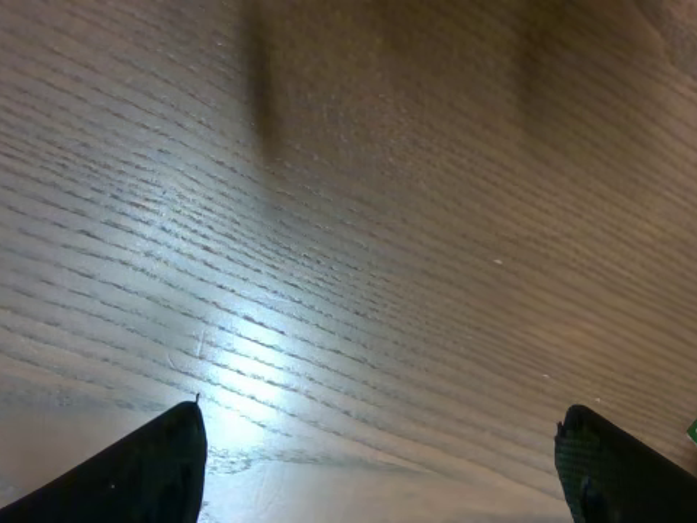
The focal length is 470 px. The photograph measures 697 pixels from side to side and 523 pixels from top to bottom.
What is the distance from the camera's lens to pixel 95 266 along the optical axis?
155mm

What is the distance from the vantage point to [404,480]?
0.662ft

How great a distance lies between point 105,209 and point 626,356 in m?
0.201

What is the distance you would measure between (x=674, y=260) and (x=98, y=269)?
206 millimetres

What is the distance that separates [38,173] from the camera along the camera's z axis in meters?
0.142

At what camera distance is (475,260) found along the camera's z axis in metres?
0.165

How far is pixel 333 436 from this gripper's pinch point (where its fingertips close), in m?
0.102

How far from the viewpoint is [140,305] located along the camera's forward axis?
6.34 inches

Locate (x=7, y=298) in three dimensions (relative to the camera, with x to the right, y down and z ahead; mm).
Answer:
(-108, 12, 156)

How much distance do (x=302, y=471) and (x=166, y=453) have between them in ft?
0.413

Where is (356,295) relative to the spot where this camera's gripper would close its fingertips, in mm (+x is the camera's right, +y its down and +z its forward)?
(-3, -22, 71)

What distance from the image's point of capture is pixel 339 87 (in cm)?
14.0

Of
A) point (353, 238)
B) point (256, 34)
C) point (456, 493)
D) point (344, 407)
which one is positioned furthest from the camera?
point (456, 493)

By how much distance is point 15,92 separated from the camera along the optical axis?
0.439ft

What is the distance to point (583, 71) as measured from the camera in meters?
0.143

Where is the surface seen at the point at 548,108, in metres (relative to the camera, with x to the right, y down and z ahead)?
(0.064, -0.049, 0.147)

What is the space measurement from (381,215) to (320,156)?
28 mm

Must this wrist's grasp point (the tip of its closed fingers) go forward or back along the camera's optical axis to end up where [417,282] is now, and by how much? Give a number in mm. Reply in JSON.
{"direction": "forward", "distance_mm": 71}

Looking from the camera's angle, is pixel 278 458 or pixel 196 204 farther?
pixel 278 458

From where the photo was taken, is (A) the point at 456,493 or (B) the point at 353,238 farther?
(A) the point at 456,493

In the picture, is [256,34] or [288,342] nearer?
[256,34]

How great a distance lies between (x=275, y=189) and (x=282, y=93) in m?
0.029

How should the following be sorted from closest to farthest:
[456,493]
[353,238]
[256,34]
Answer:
[256,34] < [353,238] < [456,493]

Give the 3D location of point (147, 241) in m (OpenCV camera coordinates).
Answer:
(-0.063, -0.006, 0.153)

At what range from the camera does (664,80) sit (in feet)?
0.479

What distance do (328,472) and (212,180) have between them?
0.127 m

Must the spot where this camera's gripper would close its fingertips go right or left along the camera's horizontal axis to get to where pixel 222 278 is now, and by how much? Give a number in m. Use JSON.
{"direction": "left", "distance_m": 0.047}
